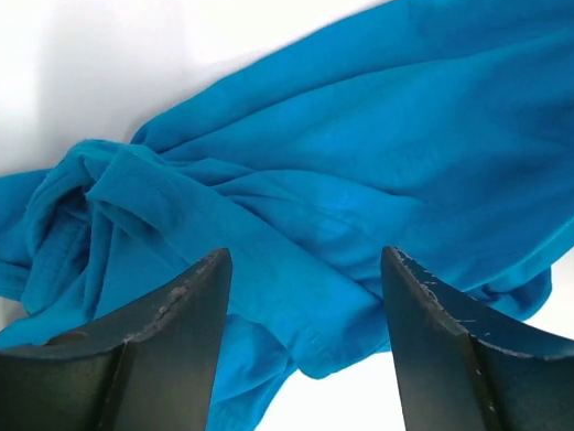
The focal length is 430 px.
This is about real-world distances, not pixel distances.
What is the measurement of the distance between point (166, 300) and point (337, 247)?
140 mm

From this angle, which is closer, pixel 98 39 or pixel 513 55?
pixel 98 39

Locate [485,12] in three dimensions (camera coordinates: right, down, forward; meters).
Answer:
(0.123, -0.125, 0.256)

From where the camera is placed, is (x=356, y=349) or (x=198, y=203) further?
(x=356, y=349)

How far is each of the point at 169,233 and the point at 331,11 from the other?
167 mm

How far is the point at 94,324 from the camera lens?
0.086 meters

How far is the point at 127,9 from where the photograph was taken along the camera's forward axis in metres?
0.213

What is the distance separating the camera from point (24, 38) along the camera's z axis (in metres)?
0.202

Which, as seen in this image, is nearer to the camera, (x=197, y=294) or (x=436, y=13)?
(x=197, y=294)

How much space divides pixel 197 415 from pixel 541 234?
190 millimetres

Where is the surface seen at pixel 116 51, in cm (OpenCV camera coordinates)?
(-8.4, -8.1, 21.4)

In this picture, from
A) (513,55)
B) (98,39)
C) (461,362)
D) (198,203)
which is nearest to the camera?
(461,362)

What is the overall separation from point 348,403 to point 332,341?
0.068 m

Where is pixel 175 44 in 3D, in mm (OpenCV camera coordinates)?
(-57, -88, 221)

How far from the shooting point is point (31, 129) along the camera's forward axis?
20.6cm

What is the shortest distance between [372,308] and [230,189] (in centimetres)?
9.6

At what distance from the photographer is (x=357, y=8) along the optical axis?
9.79 inches

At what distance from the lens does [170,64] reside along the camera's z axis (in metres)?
0.222

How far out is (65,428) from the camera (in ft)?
0.186

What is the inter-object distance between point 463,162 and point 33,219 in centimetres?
21.9

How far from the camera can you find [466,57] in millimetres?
252

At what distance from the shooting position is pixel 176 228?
0.156 m

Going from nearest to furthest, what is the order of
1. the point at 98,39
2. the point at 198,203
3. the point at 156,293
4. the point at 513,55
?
the point at 156,293 → the point at 198,203 → the point at 98,39 → the point at 513,55
